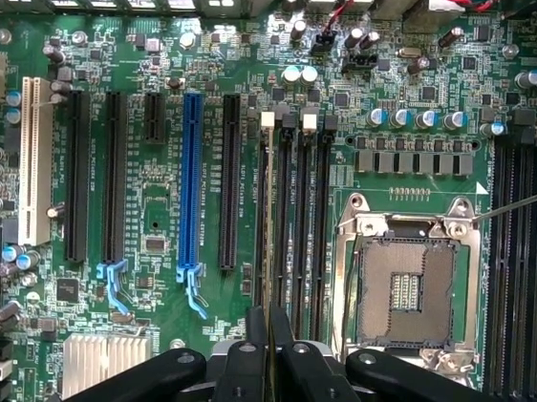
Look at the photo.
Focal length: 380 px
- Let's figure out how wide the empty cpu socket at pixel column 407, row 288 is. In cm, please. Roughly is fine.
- 5 cm
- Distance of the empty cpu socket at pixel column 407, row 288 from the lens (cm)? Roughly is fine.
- 20 cm
